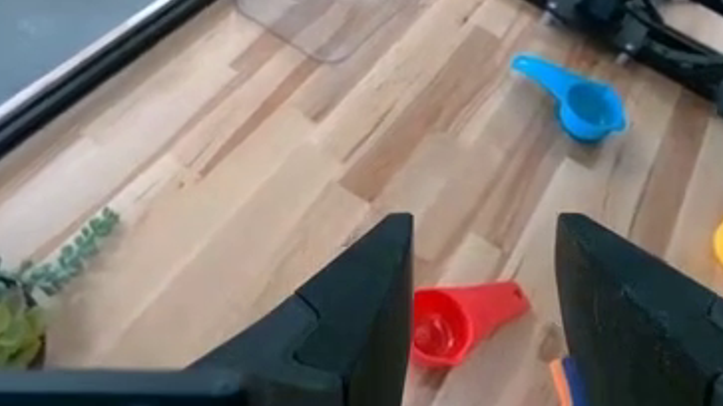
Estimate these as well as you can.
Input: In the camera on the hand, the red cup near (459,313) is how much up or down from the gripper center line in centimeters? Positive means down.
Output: 26.1
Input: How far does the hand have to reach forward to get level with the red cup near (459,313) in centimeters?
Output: 34.4
